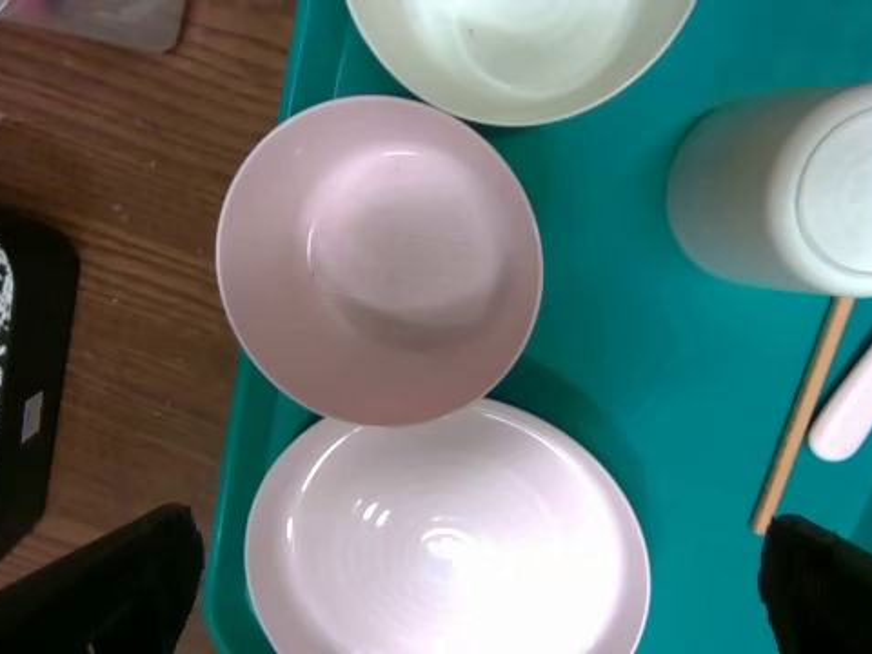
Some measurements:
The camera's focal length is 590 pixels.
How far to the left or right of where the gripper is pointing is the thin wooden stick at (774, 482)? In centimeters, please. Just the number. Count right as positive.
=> 12.9
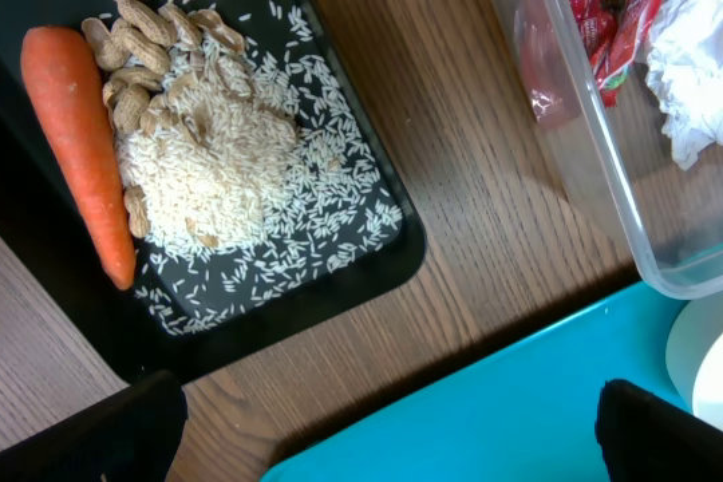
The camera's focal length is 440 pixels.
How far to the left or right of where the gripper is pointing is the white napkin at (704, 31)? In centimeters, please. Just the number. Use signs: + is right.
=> 14.7
